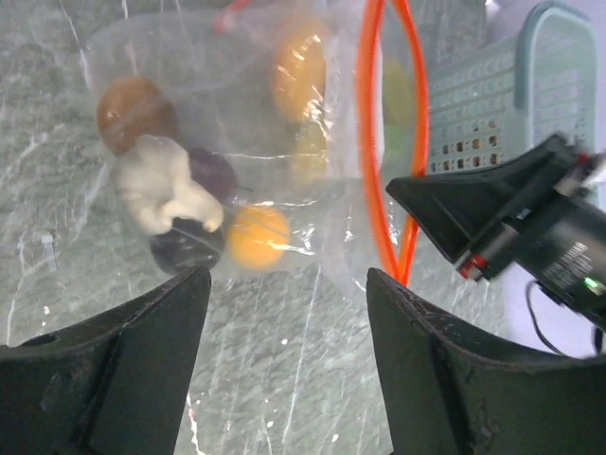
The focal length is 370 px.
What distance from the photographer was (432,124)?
1.726 ft

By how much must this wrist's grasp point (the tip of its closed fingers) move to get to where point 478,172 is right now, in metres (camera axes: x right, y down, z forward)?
(0.120, -0.058, 0.103)

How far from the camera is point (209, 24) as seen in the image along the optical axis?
37.3 centimetres

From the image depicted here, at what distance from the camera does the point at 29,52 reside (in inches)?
11.55

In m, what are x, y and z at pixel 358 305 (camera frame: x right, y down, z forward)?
(0.075, 0.101, 0.495)

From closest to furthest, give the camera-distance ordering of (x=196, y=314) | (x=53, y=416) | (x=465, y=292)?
(x=53, y=416), (x=196, y=314), (x=465, y=292)

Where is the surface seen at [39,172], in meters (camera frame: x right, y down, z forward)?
(-0.214, -0.046, 0.299)

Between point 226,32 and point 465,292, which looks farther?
point 465,292

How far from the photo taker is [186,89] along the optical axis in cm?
36.2

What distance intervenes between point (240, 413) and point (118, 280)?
0.648ft

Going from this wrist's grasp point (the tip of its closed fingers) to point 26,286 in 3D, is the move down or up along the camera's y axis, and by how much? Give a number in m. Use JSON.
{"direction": "down", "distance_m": 0.027}

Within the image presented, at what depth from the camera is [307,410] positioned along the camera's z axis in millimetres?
453

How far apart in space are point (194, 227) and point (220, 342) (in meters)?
0.146

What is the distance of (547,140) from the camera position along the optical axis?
0.215m

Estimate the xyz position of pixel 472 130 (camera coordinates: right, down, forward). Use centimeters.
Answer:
(21.6, -12.7, 46.9)

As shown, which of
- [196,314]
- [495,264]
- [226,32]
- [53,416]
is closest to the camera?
[53,416]

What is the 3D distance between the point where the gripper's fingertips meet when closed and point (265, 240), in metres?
0.210

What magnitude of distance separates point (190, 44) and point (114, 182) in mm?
156

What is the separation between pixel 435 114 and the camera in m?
0.519

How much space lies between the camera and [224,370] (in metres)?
0.393

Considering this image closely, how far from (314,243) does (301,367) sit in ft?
0.495

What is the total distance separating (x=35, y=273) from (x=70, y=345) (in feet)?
0.934

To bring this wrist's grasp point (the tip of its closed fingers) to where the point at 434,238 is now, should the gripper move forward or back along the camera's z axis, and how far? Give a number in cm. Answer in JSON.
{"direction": "forward", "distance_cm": 12.7}

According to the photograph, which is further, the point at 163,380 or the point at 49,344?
the point at 163,380

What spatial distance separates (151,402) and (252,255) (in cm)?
26.3

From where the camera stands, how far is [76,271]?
1.034 ft

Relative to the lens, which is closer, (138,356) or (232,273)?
(138,356)
